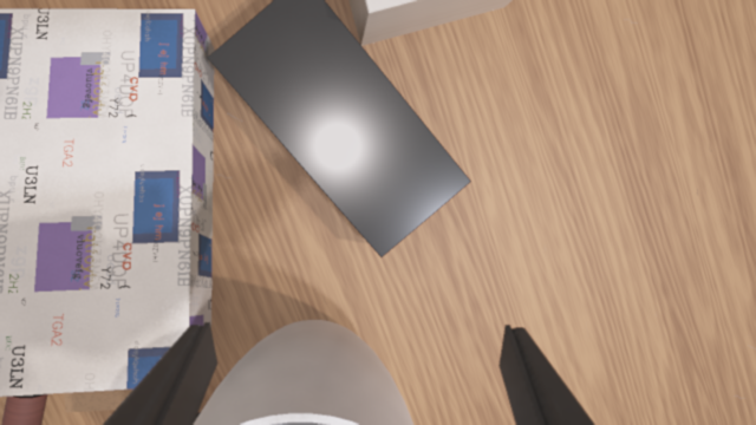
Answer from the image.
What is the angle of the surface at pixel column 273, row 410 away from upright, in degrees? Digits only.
1
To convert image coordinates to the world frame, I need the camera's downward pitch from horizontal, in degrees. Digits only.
82
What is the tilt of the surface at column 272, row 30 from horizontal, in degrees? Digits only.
0
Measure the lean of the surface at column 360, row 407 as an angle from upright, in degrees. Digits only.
0
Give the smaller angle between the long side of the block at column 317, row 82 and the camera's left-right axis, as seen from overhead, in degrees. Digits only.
50
